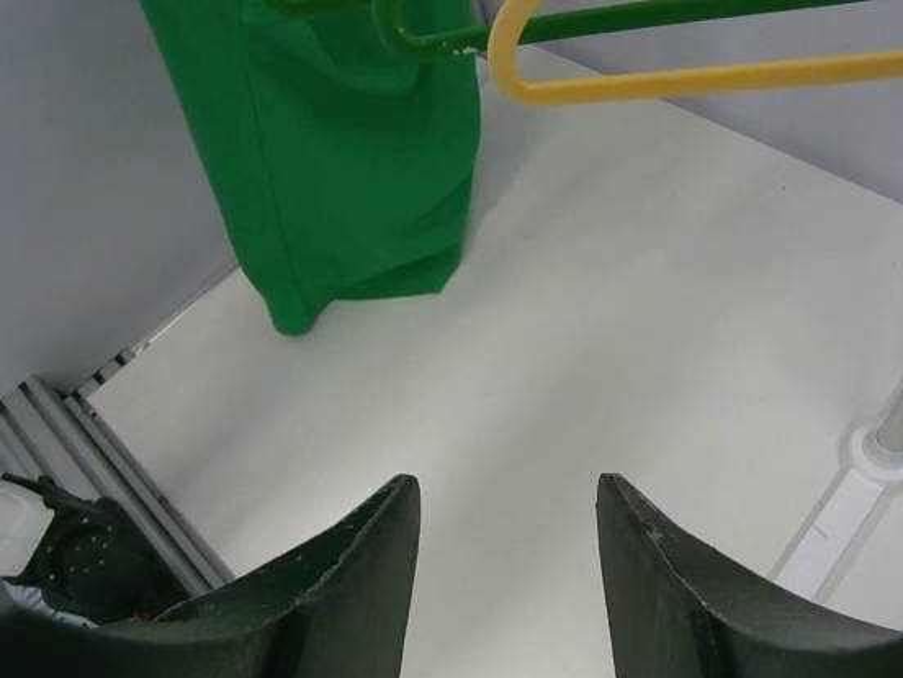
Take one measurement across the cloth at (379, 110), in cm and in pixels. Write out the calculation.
True span ≈ 27.3 cm
Endpoints: (208, 176), (474, 75)
Span in the image = sqrt((474 - 208)^2 + (176 - 75)^2) = 285 px
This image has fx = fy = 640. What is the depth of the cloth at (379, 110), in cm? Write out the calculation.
Depth = focal length * true span / span in the image = 640 * 27.3 / 285 = 61.3 cm
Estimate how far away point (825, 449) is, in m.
0.544
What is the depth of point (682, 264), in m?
0.654
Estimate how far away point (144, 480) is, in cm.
63.2
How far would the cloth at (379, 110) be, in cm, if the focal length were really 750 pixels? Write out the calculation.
Depth = focal length * true span / span in the image = 750 * 27.3 / 285 = 71.8 cm
